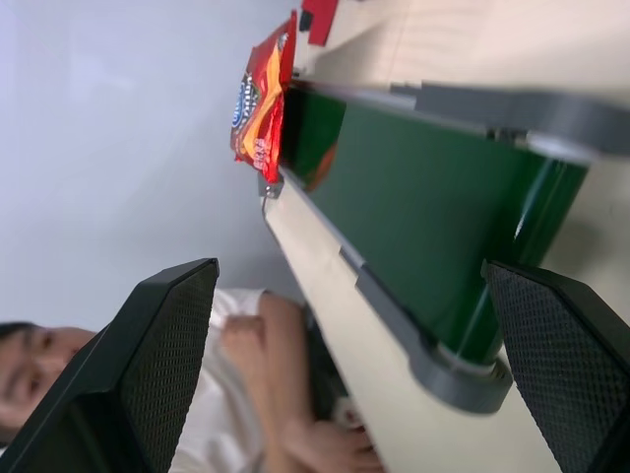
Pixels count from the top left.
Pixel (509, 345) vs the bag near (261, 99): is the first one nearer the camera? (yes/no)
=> yes
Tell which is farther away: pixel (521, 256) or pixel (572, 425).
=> pixel (521, 256)
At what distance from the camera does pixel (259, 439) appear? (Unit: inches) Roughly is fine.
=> 27 in
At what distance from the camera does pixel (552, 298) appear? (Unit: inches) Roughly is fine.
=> 3 in
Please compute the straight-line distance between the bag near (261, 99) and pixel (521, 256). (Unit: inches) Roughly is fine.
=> 12 in
